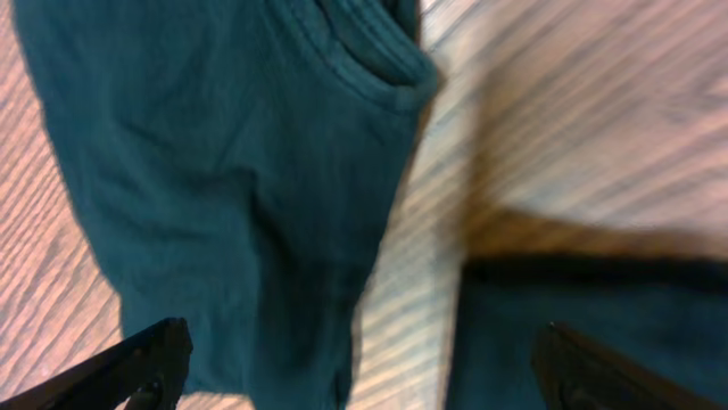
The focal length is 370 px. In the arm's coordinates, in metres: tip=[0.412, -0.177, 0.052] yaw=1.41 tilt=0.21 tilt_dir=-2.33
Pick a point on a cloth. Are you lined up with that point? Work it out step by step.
Cloth: at (231, 107)
Going straight down, the gripper lands at: (385, 249)
Gap right in the picture ~ -0.059 m
Gap up in the picture ~ 0.054 m
Picture right, in the arm's axes = (cos(yaw), sin(yaw)) = (cos(1.41), sin(1.41)) = (0.160, 0.987)
Picture up, in the arm's axes = (-sin(yaw), cos(yaw)) = (-0.987, 0.160)
Move = gap right * picture right + gap up * picture up = -0.059 * (0.160, 0.987) + 0.054 * (-0.987, 0.160) = (-0.063, -0.050) m
Target = tip + move = (0.412, -0.177) + (-0.063, -0.050) = (0.349, -0.227) m
Length of the move = sqrt((-0.063)**2 + (-0.050)**2) = 0.080 m
Lined up (within 0.02 m)? 0.080 >= 0.02, so no
